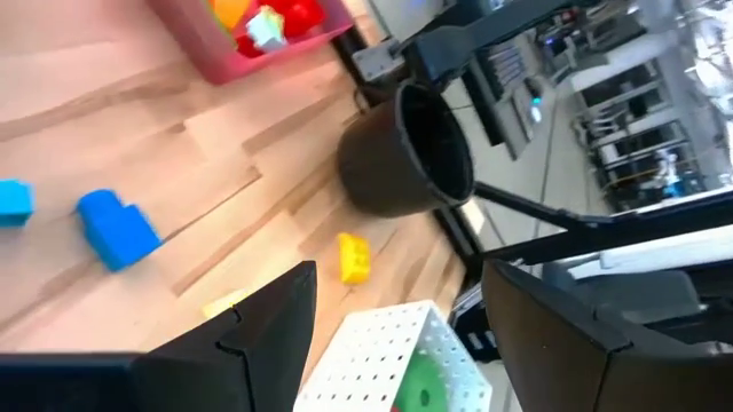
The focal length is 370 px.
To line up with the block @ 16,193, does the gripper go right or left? left
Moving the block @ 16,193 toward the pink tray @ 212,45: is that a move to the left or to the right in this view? right
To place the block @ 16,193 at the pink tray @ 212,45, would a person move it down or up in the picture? up
